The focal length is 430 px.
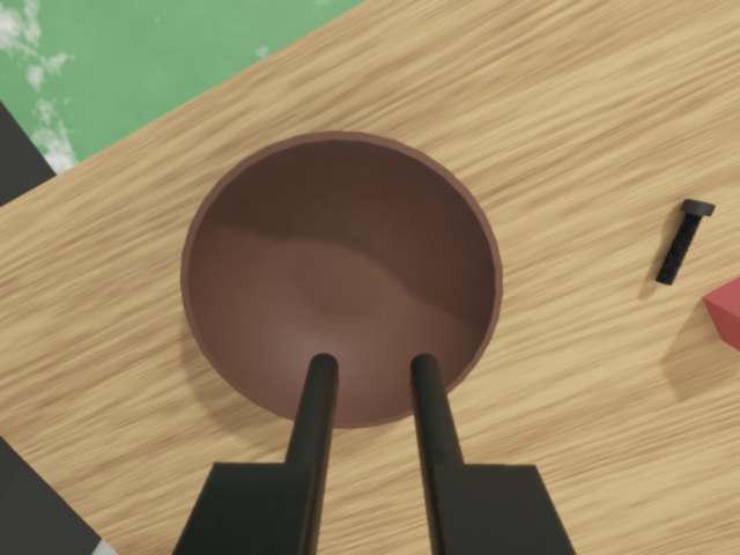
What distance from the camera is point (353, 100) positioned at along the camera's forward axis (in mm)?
186

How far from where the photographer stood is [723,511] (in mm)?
273

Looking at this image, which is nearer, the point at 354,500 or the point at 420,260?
the point at 420,260

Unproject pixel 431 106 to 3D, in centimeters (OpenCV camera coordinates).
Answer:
(2.7, -7.4, 18.7)

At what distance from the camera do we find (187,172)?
19.7cm

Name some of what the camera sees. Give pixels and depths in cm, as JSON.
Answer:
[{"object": "bolt", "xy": [683, 238], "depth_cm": 19.9}, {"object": "bowl", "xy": [340, 273], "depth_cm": 21.0}]

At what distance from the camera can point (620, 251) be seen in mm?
211

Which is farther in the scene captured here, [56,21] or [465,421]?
[465,421]

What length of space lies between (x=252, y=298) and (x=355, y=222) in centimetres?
6.1

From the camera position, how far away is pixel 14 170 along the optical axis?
1.121 m

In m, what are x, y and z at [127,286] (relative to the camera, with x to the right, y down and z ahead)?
(-0.122, 0.004, 0.217)

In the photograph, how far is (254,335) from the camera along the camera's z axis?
8.05 inches

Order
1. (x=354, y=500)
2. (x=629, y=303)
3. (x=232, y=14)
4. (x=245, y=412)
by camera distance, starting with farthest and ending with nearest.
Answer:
1. (x=354, y=500)
2. (x=245, y=412)
3. (x=629, y=303)
4. (x=232, y=14)

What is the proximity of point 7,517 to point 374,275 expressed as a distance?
2076 millimetres

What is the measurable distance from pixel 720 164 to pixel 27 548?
2.295m

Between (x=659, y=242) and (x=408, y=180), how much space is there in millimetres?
131

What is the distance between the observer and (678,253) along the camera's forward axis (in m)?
0.202

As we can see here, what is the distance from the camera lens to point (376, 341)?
219mm
